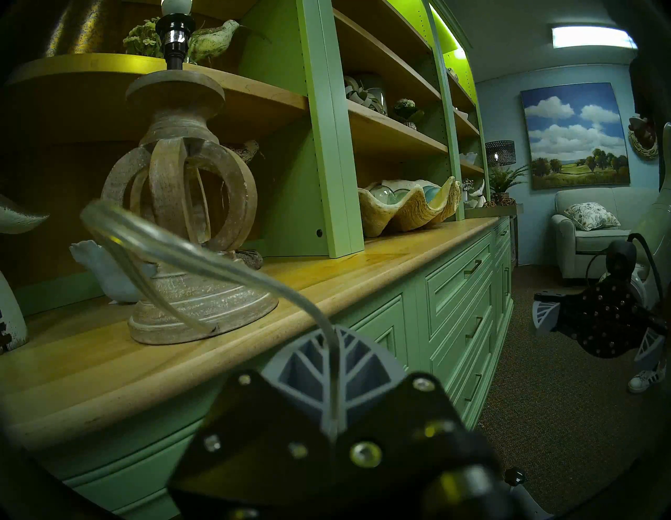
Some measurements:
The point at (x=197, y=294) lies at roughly 19.5 centimeters from the camera.
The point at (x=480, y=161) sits 176.8 centimeters from the camera.
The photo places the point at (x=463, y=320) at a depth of 73.1 centimeters.
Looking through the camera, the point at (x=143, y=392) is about 12.6 centimeters away.
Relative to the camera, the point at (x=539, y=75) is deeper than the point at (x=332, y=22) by 186.0 centimeters.
